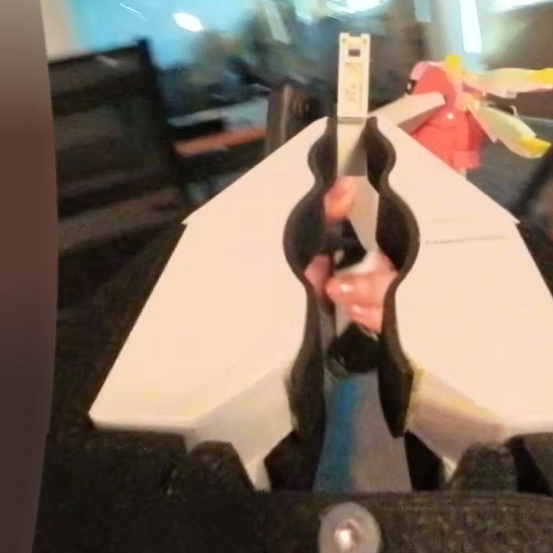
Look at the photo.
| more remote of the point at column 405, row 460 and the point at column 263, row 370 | the point at column 405, row 460 |
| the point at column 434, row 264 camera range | 3.4 inches |
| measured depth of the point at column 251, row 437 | 3.0 inches |
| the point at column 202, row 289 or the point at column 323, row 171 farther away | the point at column 323, row 171 |
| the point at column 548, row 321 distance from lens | 2.9 inches |
